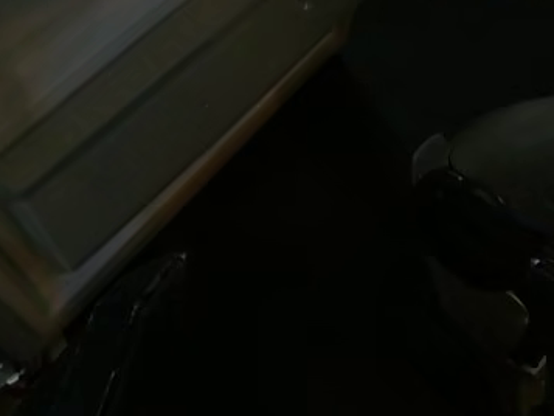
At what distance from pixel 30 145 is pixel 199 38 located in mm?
135

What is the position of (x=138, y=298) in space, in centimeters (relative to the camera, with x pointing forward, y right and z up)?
(9.3, -2.0, -1.3)

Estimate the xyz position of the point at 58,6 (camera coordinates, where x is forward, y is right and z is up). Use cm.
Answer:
(38.3, -13.1, 12.1)

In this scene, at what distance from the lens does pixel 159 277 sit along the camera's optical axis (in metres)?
0.098

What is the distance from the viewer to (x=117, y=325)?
0.289 feet

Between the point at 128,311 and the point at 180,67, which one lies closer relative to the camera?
the point at 128,311

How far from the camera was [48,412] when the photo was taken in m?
0.075

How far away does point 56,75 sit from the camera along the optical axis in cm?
39.4

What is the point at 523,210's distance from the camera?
35.7cm

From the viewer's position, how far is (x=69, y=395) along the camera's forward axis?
77 mm

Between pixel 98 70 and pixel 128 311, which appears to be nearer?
pixel 128 311

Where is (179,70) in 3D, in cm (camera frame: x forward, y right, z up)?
(43.9, -6.7, 9.5)

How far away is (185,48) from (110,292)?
1.203ft

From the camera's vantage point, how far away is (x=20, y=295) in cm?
53.4

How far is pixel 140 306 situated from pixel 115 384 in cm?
1.5

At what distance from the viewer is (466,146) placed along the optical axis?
0.417 m

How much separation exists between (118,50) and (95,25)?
0.87 inches

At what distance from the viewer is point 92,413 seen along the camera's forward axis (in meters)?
0.075

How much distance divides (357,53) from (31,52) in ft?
1.582

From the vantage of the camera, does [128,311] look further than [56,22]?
No

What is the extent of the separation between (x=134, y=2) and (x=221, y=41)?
66 mm
